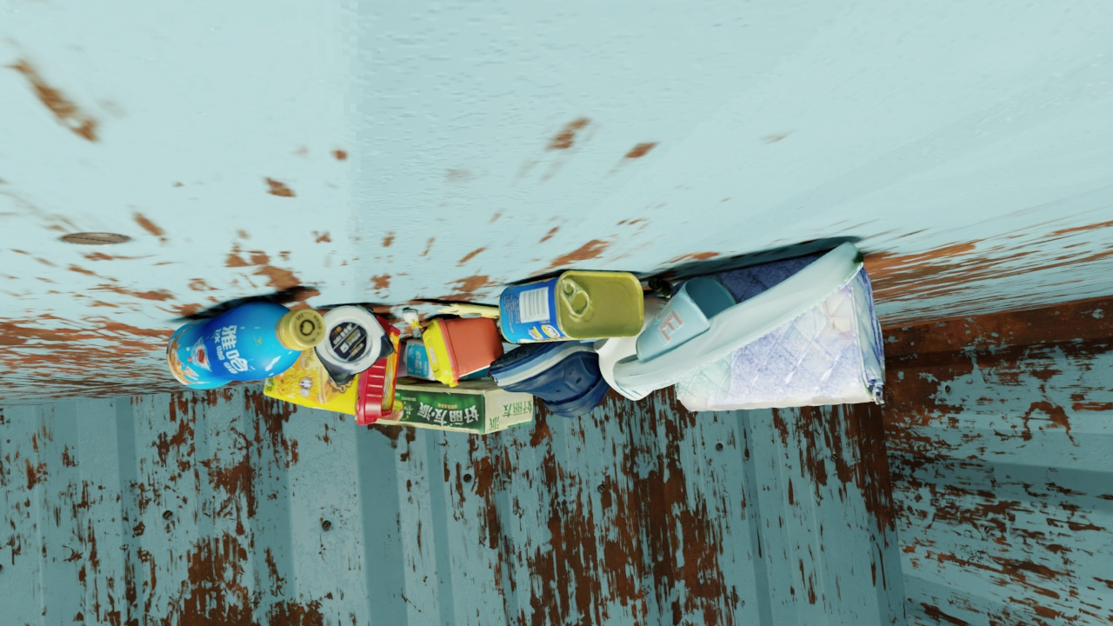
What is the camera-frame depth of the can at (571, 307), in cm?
69.7
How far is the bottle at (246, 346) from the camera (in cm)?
66.9
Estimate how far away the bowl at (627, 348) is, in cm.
87.5
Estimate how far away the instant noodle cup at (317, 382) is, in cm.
85.8
